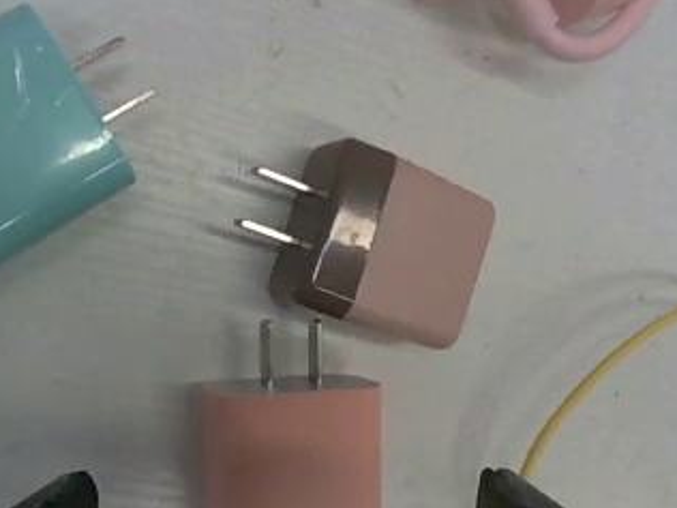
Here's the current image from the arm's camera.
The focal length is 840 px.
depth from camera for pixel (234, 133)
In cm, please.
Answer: 21.1 cm
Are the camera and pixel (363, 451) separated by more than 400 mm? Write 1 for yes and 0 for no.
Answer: 0
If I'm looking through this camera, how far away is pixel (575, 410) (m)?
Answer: 0.249 m
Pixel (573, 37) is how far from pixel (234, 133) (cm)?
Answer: 8.9 cm
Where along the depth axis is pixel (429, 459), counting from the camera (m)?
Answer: 0.231 m
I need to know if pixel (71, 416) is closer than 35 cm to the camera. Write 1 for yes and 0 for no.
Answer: 1
